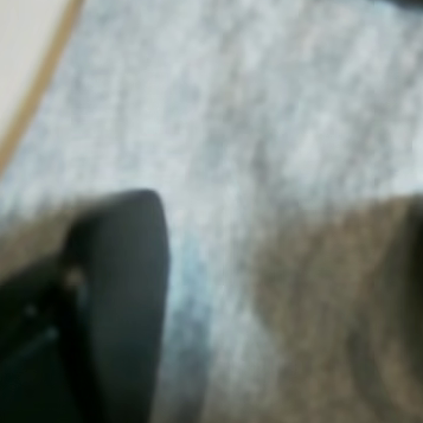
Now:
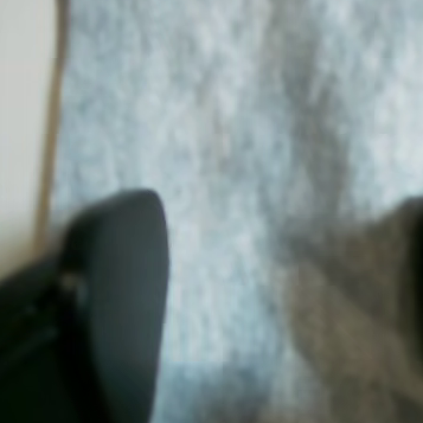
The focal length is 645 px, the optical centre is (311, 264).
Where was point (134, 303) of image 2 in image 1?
on the gripper
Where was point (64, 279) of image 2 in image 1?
on the gripper
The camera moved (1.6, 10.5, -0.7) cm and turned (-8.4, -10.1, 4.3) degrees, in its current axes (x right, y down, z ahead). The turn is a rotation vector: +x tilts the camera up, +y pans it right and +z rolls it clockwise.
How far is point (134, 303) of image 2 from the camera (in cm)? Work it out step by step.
In image 1: it moves with the camera, so can't triangulate
Depth by eye ≈ 9.9 cm
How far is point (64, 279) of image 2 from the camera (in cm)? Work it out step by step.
In image 1: it moves with the camera, so can't triangulate
Depth by eye ≈ 8.5 cm
